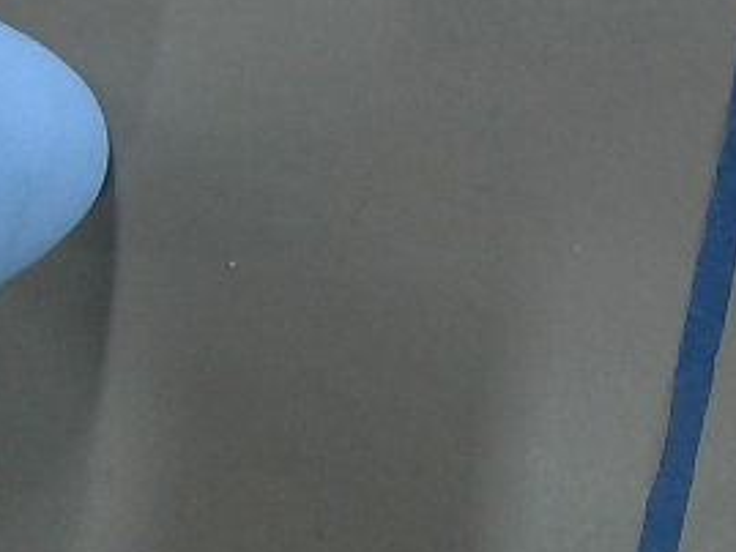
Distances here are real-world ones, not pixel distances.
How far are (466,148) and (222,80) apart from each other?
0.066 meters

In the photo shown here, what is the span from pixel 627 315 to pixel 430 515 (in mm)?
73

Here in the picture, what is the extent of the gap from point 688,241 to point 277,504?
127 millimetres

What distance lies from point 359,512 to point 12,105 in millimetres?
138

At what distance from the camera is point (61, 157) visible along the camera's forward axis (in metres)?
0.302

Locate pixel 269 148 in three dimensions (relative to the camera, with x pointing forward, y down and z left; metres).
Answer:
(0.333, -0.033, 0.025)

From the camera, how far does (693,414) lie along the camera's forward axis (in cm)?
32.1

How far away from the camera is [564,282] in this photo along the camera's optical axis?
1.059 ft

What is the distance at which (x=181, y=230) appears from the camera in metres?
0.341

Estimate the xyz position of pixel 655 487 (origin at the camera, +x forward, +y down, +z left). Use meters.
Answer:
(0.325, 0.054, -0.073)

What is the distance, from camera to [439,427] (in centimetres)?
33.4

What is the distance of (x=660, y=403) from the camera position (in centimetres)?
32.2

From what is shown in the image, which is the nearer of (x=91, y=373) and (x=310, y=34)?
(x=310, y=34)

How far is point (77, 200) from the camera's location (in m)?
0.320

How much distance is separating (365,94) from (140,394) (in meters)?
0.099

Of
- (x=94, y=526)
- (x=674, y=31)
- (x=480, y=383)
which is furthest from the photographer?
(x=94, y=526)

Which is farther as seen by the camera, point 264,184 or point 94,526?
point 94,526

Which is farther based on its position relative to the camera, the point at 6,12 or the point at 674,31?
the point at 6,12

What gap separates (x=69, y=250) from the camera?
34.8cm

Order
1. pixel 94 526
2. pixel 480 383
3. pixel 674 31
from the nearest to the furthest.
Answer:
pixel 674 31, pixel 480 383, pixel 94 526

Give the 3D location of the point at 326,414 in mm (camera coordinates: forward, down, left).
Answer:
(340, 35, 10)

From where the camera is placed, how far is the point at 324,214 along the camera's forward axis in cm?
33.3

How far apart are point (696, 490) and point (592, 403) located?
3.5 centimetres
